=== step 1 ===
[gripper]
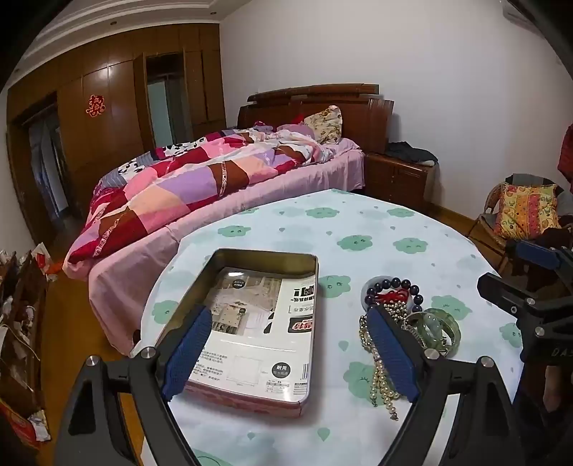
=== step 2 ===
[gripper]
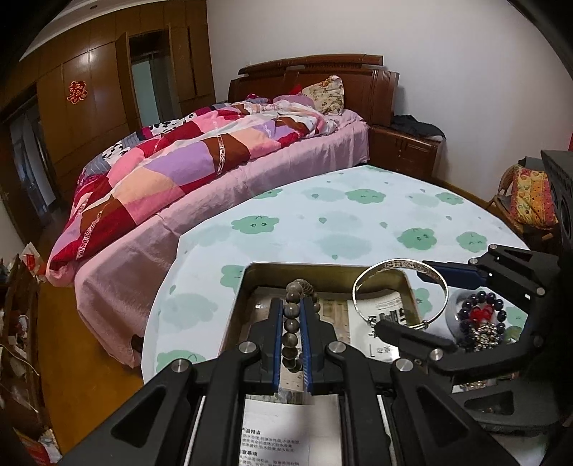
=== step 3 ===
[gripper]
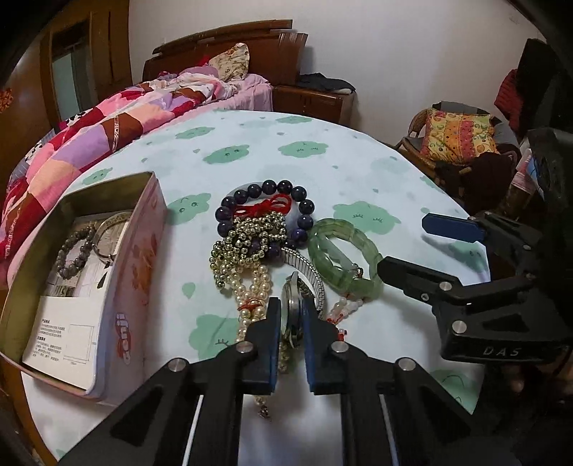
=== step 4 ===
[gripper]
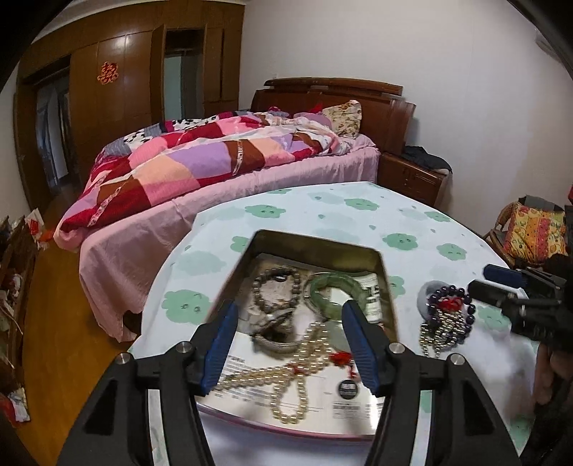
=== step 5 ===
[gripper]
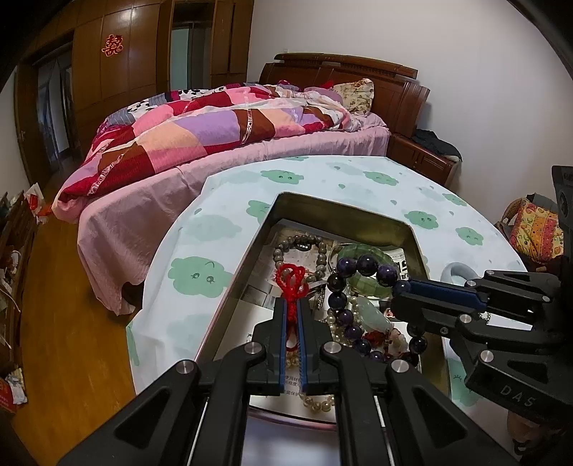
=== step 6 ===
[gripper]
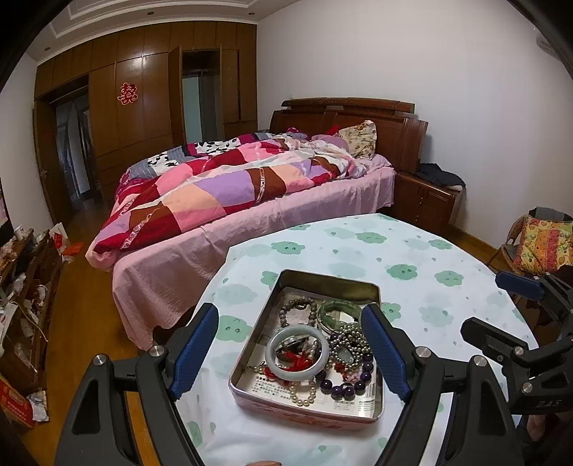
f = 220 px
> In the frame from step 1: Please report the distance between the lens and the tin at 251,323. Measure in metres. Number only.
0.25
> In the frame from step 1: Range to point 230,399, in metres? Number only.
0.15
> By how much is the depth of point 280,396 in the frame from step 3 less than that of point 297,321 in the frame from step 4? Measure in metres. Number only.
0.10
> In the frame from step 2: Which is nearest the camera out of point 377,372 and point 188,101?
point 377,372
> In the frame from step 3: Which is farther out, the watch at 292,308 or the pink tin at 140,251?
pink tin
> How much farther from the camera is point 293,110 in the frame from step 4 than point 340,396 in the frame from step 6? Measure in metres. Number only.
1.81
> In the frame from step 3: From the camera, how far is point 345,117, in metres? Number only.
1.38
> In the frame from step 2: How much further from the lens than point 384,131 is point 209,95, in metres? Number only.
1.33
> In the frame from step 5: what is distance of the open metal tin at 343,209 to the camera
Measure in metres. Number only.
0.22
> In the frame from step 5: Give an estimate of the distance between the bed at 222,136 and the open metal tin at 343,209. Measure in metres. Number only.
0.71
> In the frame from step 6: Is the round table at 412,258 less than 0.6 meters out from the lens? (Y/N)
Y
